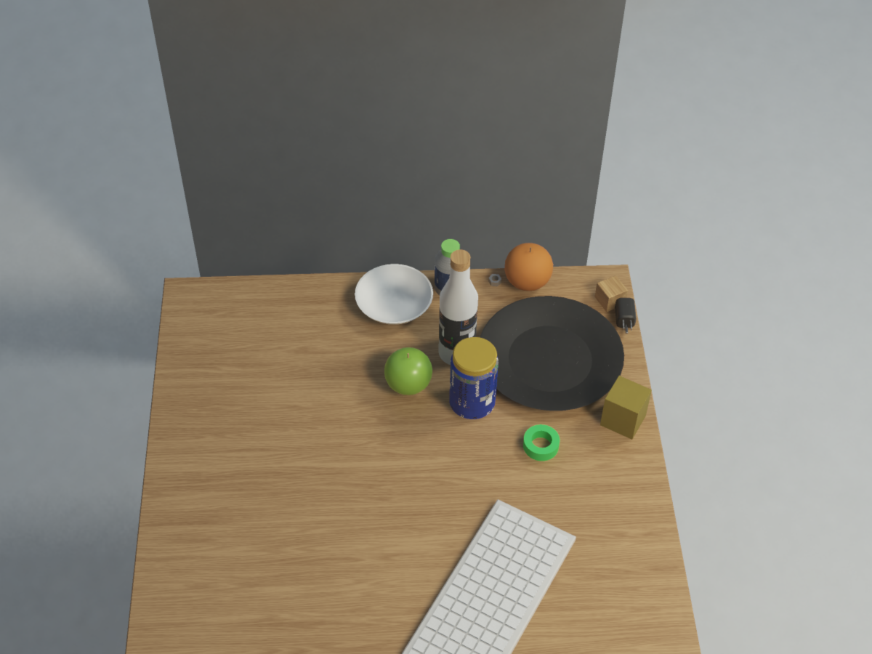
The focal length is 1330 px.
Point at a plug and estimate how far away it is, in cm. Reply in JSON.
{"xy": [625, 313], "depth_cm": 220.4}
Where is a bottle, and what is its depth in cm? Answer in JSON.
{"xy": [457, 306], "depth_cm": 206.0}
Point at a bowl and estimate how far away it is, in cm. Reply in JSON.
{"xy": [394, 293], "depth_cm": 226.2}
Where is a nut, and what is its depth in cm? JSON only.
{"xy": [495, 277], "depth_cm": 228.7}
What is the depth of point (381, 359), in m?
2.179
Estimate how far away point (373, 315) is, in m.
2.223
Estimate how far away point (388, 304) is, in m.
2.248
